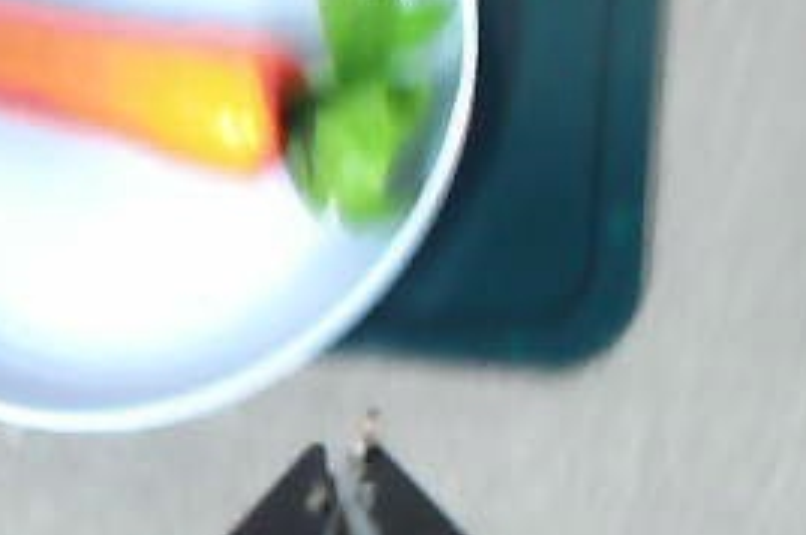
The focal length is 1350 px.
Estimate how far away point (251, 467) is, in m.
0.365
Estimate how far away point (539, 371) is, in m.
0.355
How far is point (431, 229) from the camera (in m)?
0.363
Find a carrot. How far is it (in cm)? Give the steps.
Location: (203, 94)
Endpoints: (61, 119), (87, 14)
Span in the image = √((87 - 61)² + (119 - 14)²) = 108 px
Physical span ≈ 2.8 cm
Depth = focal length × physical span / span in the image = 1350 × 2.8 / 108 = 35.0 cm
